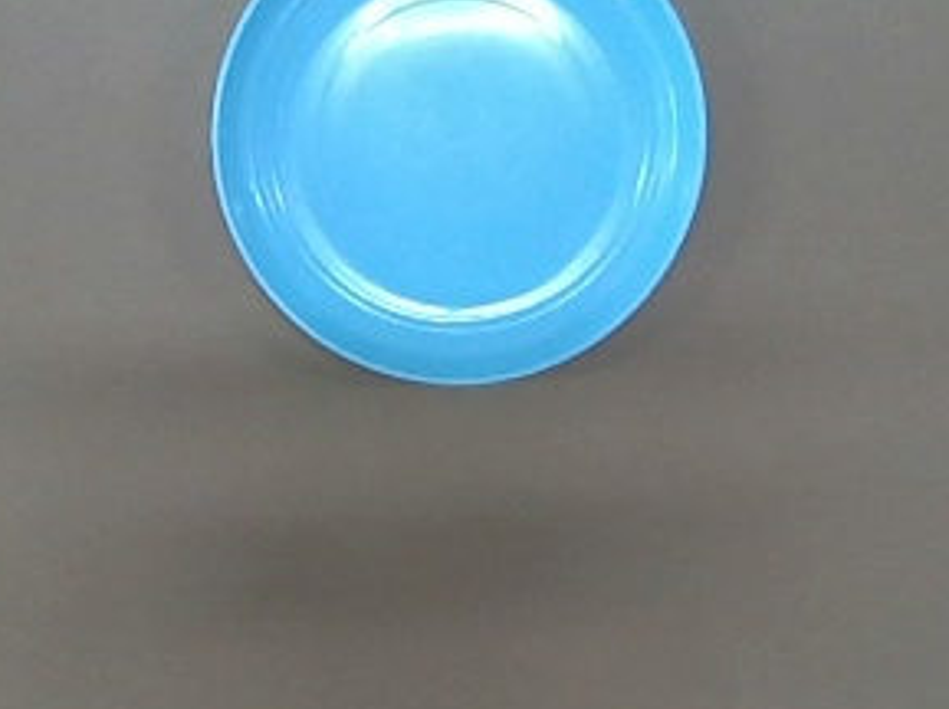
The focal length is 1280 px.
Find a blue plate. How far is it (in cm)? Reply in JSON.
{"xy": [461, 109], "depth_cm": 52.4}
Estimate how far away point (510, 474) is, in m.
0.563
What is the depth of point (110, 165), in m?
0.536
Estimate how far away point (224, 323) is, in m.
0.550
